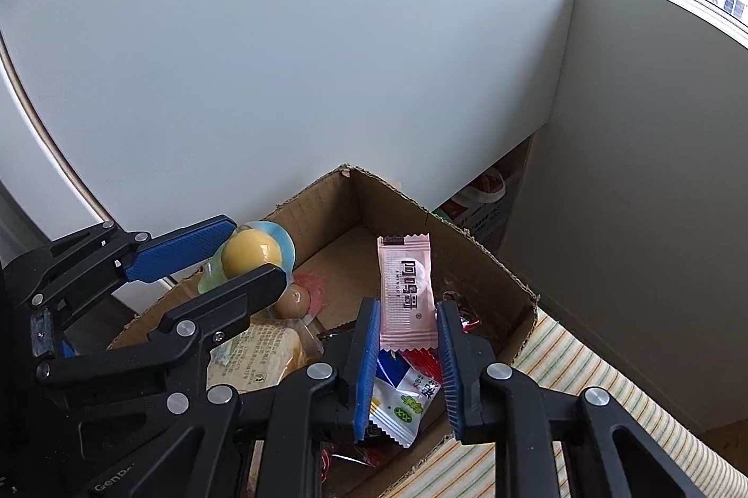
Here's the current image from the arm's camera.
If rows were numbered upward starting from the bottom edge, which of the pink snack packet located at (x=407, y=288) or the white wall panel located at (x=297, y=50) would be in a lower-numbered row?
the pink snack packet
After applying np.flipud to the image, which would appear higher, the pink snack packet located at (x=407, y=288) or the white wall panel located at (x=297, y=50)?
the pink snack packet
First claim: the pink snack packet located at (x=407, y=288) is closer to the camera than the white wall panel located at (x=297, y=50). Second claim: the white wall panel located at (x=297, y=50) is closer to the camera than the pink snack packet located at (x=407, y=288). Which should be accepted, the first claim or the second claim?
the first claim
